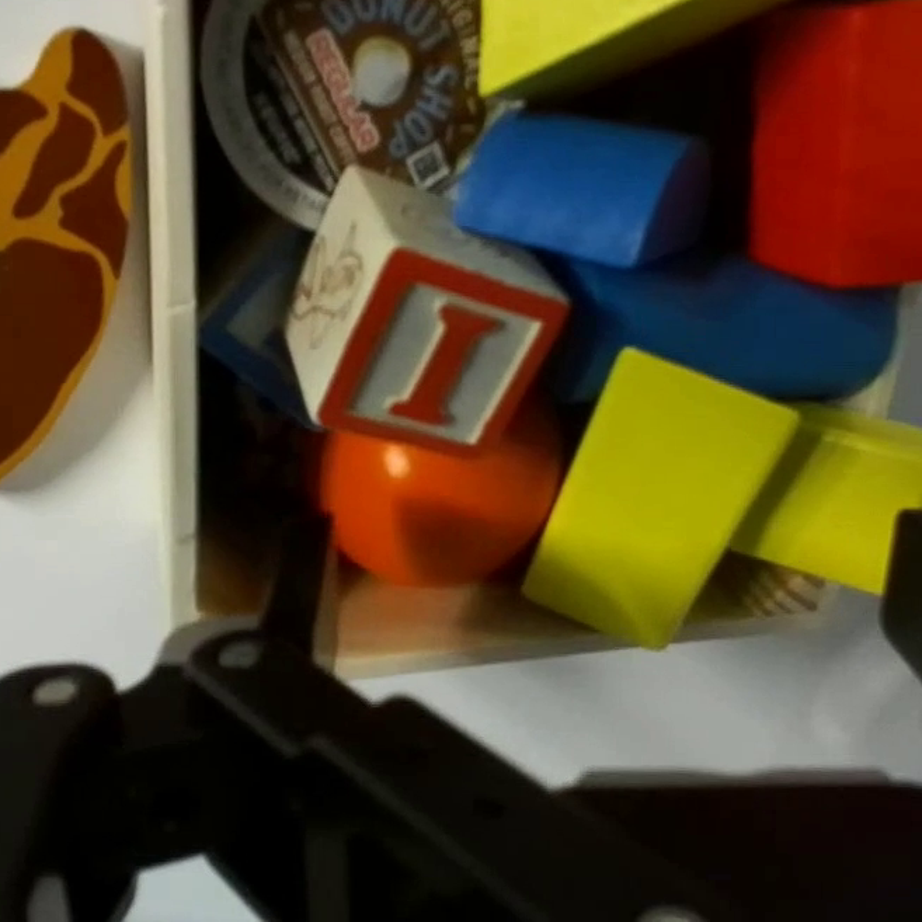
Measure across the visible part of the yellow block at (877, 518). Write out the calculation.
Actual size ≈ 2.9 cm
Edge pixels: (860, 589), (902, 423)
Size in pixels = √((902 - 860)² + (589 - 423)²) = 171 px
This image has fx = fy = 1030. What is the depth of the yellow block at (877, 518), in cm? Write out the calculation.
Distance from the camera = focal length × actual size / size in pixels = 1030 × 2.9 / 171 = 17.5 cm
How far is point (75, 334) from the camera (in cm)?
19.4
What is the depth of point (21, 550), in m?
0.220
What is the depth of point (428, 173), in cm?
16.1
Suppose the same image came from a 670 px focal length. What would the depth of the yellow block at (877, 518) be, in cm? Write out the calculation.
Distance from the camera = focal length × actual size / size in pixels = 670 × 2.9 / 171 = 11.4 cm
